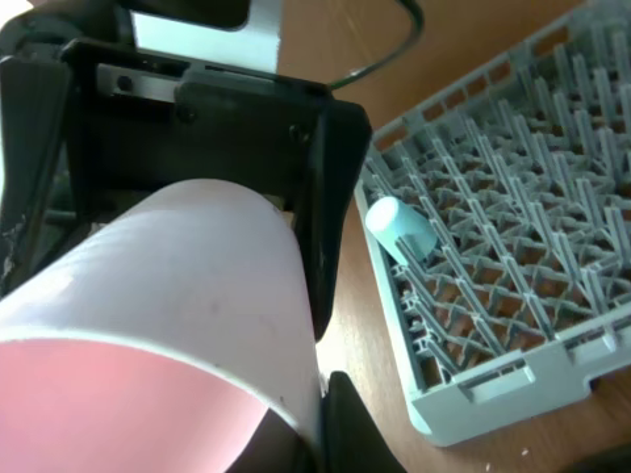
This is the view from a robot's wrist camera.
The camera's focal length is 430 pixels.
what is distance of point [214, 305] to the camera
73 mm
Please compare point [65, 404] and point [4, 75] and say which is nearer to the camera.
point [65, 404]
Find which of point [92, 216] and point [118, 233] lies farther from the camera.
point [92, 216]
